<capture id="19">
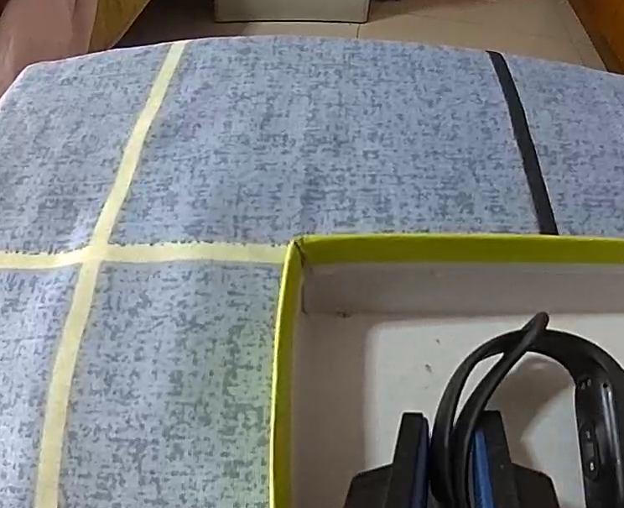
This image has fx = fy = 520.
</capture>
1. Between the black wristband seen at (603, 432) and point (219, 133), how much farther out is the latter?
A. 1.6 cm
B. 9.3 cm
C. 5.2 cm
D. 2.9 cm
B
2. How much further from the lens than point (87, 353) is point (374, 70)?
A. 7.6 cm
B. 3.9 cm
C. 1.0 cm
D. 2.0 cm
A
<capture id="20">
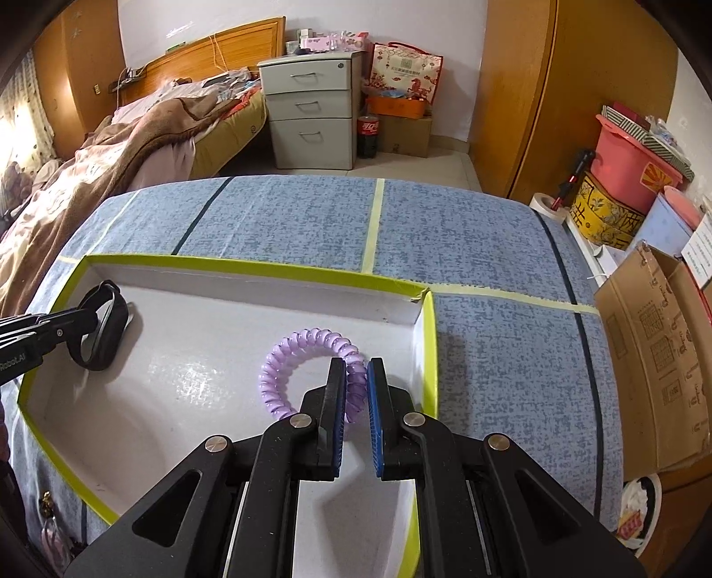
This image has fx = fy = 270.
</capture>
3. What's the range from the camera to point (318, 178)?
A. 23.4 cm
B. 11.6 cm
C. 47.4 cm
A
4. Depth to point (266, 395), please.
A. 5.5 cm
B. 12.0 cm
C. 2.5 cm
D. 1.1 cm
B
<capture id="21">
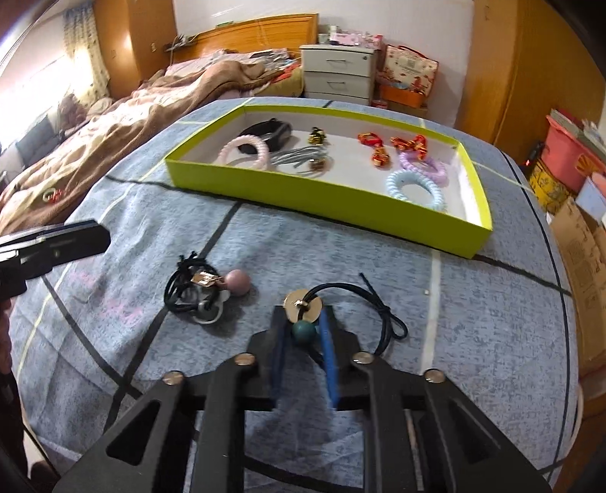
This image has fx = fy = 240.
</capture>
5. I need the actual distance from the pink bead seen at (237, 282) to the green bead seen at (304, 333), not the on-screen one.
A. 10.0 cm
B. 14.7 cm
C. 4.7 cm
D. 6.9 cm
C
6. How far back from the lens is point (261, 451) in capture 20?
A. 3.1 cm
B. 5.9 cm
B
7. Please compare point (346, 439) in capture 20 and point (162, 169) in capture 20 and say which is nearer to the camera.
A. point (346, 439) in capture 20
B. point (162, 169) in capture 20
A
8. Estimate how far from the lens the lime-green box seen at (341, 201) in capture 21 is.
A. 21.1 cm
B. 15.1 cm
B
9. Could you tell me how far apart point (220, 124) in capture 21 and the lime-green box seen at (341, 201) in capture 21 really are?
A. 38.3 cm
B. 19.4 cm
B
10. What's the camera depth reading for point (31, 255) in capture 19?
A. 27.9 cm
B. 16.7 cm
B
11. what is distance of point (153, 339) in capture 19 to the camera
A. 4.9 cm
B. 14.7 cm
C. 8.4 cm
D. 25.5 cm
B
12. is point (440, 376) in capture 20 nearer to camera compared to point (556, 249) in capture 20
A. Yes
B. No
A
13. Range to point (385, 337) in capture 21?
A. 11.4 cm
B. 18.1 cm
A
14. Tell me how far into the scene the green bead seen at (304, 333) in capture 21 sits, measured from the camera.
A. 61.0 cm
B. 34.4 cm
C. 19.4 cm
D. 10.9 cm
D
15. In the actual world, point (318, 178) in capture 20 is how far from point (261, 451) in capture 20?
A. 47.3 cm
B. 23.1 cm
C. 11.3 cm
B
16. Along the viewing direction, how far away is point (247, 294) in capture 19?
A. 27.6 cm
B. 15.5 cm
B
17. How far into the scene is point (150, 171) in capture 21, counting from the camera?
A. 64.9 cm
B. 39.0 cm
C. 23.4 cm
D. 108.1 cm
C
